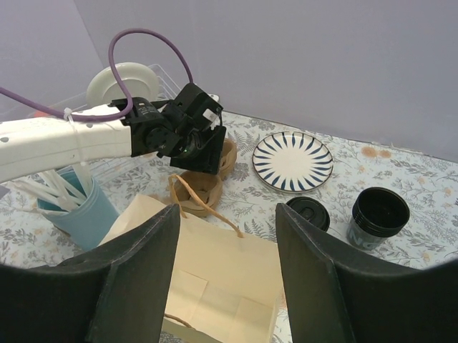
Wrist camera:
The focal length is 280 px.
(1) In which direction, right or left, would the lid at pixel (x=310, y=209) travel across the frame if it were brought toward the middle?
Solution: left
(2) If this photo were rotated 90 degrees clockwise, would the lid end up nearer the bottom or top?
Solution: bottom
